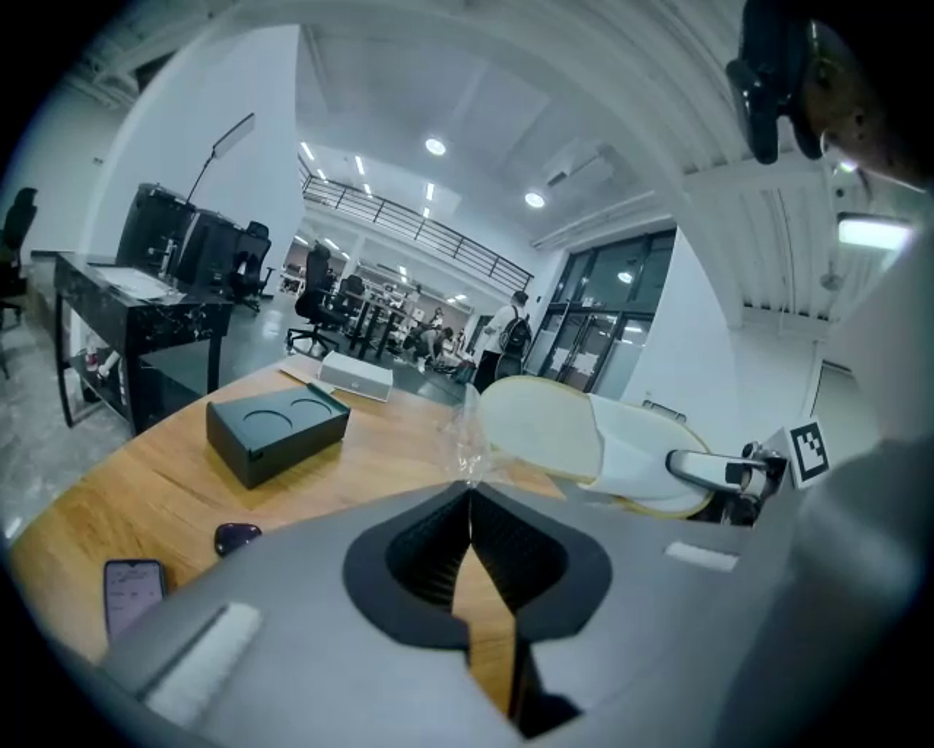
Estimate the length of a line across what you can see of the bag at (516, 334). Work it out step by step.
Real size ~ 49.2 cm
Endpoints: (507, 355), (524, 317)
Apparent size = sqrt((524 - 507)**2 + (355 - 317)**2) = 42 px
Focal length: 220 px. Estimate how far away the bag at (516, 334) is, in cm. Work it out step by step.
Depth = focal length * real size / apparent size = 220 * 49.2 / 42 = 257.7 cm
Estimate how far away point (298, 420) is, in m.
0.345
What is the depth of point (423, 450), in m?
0.593
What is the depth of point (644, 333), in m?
3.285
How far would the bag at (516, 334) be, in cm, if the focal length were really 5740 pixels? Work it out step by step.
Depth = focal length * real size / apparent size = 5740 * 49.2 / 42 = 6724.0 cm
